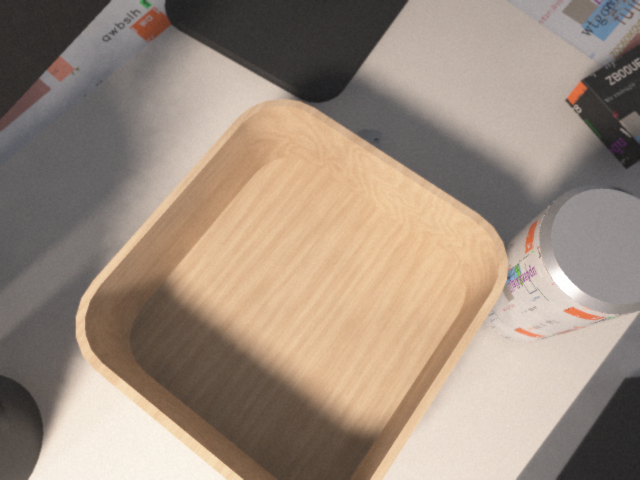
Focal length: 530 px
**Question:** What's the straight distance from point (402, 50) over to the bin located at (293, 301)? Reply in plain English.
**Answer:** Straight line: 8.8 inches.

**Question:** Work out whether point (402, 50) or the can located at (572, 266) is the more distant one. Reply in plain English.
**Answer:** That's point (402, 50).

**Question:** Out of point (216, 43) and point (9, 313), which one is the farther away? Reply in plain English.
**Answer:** Point (216, 43) is more distant.

